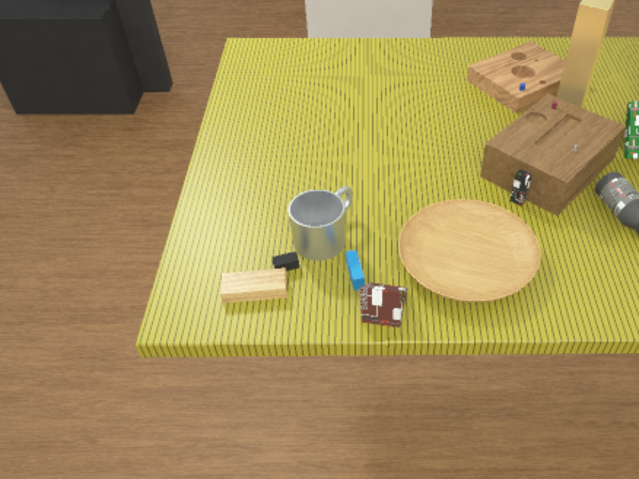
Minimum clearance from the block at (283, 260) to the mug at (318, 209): 0.3 inches
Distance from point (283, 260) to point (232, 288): 3.1 inches
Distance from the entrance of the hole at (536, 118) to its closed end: 0.2 inches
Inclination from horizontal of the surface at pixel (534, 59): 1 degree
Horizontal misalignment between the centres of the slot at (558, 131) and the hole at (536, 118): 1.8 inches
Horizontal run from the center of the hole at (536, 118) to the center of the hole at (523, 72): 7.8 inches
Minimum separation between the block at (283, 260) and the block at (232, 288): 0.3 inches
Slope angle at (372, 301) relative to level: 90 degrees
